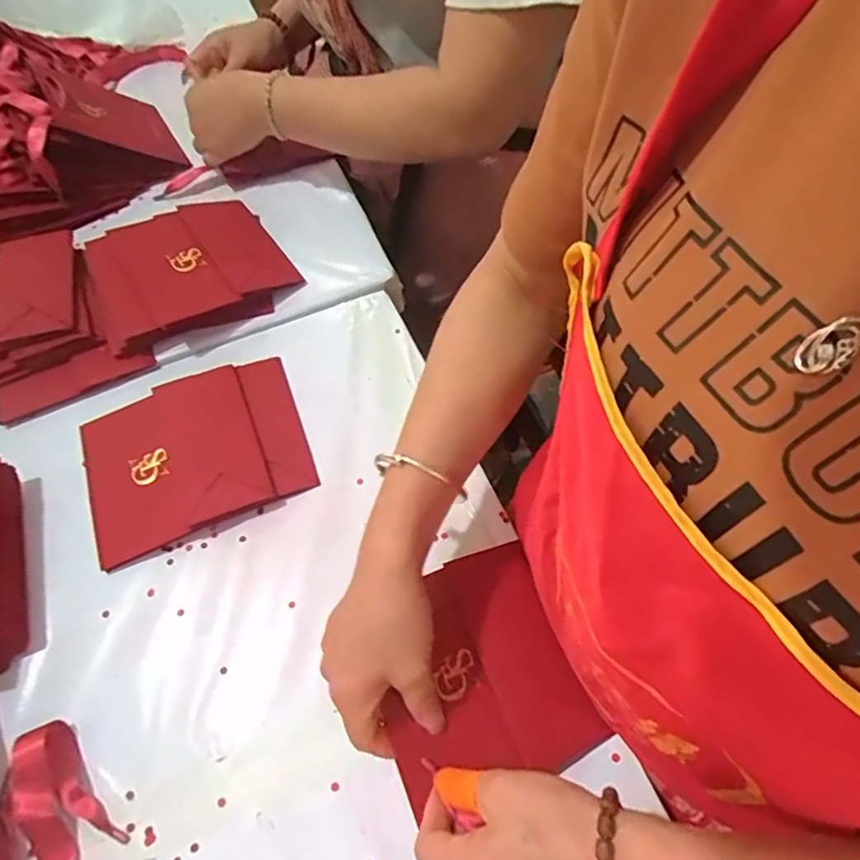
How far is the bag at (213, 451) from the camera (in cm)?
47.9
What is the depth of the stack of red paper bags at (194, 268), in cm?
56.3
